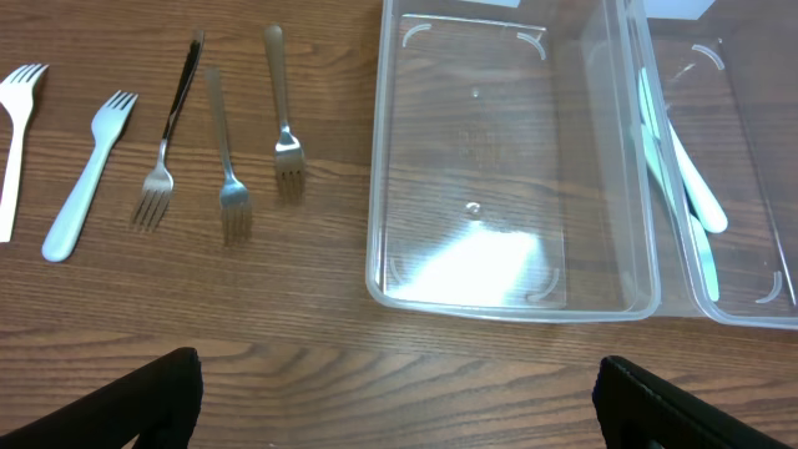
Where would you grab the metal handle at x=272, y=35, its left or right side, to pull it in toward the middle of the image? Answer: right
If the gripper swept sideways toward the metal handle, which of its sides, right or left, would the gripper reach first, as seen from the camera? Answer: right
